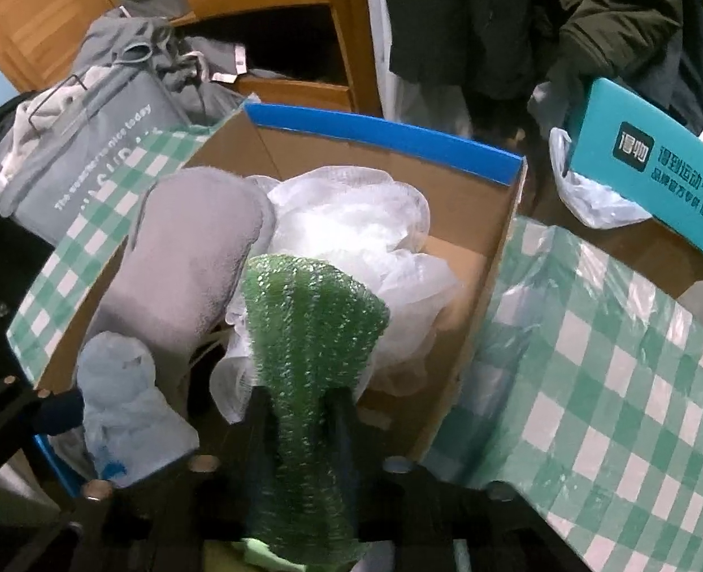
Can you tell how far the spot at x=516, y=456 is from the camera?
~19.8 cm.
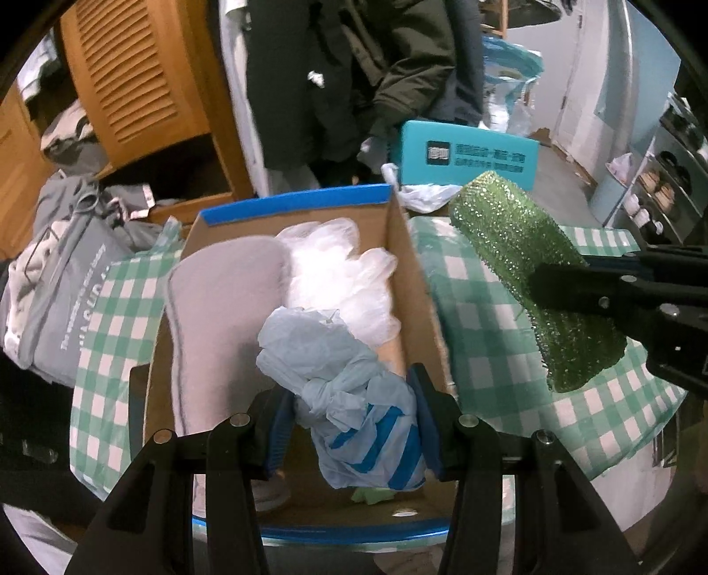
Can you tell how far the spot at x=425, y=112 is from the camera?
~46.4 cm.
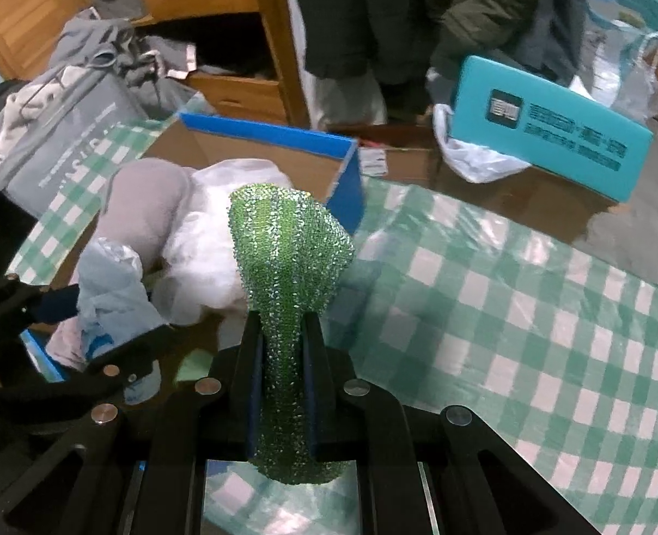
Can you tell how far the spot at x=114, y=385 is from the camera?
~11.4 cm.
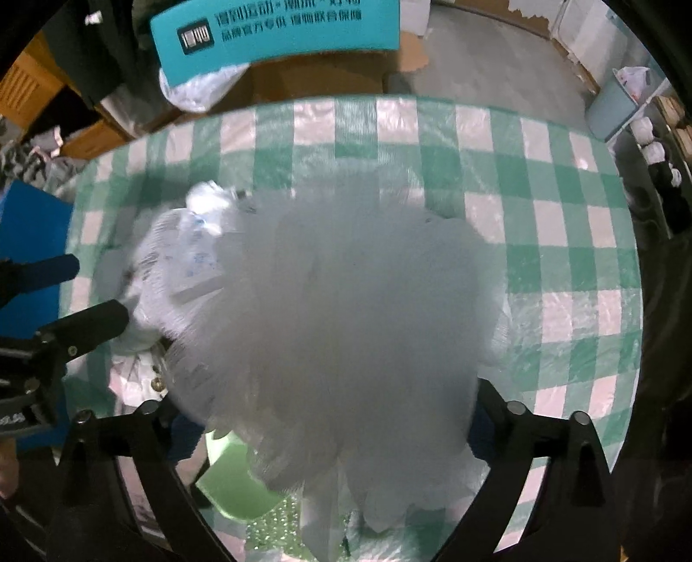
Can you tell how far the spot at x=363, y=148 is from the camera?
~16.9 cm.
